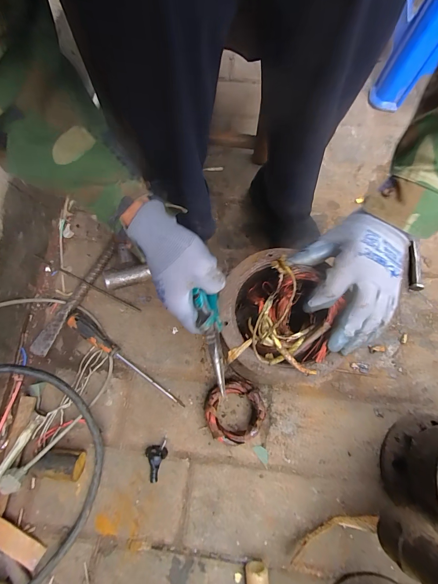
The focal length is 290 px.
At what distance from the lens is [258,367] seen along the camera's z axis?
327 mm

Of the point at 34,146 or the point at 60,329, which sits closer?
the point at 34,146

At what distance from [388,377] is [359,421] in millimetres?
94

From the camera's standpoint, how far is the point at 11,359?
0.518 m

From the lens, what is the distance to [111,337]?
1.782 feet

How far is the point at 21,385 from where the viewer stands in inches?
20.36

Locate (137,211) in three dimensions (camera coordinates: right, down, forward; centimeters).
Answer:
(-8.1, -8.0, 28.8)

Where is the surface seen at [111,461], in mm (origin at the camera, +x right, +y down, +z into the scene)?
(-176, 277, 474)

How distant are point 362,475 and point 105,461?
41.4cm

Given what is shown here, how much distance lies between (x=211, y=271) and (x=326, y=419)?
1.198ft

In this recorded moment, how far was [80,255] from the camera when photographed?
59.9 cm

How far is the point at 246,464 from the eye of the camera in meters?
0.473

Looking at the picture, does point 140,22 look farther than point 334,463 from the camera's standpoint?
No

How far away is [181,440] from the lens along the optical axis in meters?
0.486

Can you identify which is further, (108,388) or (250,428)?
(108,388)

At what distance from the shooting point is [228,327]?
34.4 cm

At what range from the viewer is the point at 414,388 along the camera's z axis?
50.9cm

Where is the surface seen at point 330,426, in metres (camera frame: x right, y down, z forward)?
(0.188, 0.227, 0.487)

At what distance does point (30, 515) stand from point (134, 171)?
1.769ft

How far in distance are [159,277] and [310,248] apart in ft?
0.580

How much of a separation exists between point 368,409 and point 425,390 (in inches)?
4.18
